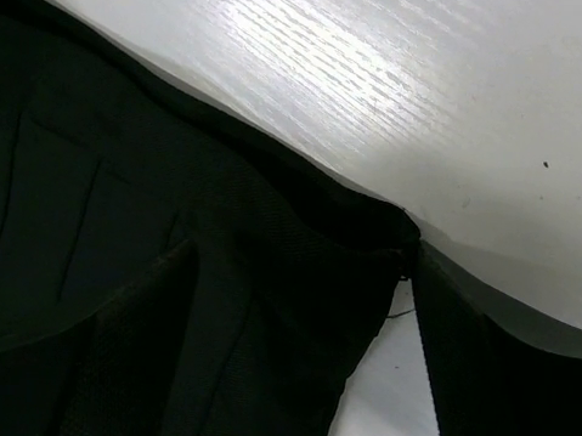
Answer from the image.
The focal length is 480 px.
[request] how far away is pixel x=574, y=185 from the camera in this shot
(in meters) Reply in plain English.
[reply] The depth of pixel x=574, y=185 is 0.125 m.
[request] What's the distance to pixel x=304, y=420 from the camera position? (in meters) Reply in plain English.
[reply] Pixel x=304, y=420 has a depth from the camera of 0.174 m.
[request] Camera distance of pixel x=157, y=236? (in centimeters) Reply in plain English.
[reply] The distance from the camera to pixel x=157, y=236 is 18.5 cm.
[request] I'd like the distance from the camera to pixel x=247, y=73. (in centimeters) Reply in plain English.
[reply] In this image, the depth of pixel x=247, y=73 is roughly 16.0 cm.
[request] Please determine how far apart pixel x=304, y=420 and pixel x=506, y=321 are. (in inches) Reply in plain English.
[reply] Pixel x=304, y=420 and pixel x=506, y=321 sit about 4.4 in from each other.
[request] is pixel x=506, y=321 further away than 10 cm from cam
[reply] Nope.
